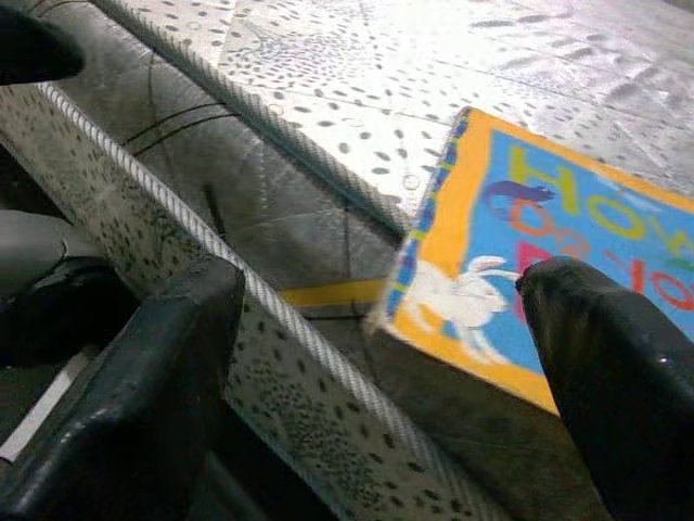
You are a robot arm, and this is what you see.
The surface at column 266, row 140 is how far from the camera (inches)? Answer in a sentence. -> Measured from the camera, the surface at column 266, row 140 is 8.3 inches away.
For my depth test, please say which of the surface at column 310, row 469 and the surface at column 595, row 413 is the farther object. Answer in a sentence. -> Ranking the surface at column 310, row 469 and the surface at column 595, row 413 by depth, the farther comes out as the surface at column 310, row 469.
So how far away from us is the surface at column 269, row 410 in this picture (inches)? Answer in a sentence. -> In this image, the depth of the surface at column 269, row 410 is roughly 10.5 inches.
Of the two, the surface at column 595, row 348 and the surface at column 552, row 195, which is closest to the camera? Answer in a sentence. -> Between the surface at column 595, row 348 and the surface at column 552, row 195, the one that comes first in depth is the surface at column 595, row 348.
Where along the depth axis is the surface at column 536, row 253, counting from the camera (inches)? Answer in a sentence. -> The estimated depth of the surface at column 536, row 253 from the camera is 6.8 inches.
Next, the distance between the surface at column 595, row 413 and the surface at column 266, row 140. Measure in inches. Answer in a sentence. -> The actual distance between the surface at column 595, row 413 and the surface at column 266, row 140 is close to 7.0 inches.
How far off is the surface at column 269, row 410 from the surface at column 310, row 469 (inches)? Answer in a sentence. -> A string stretched from the surface at column 310, row 469 to the surface at column 269, row 410 would measure 1.7 inches.
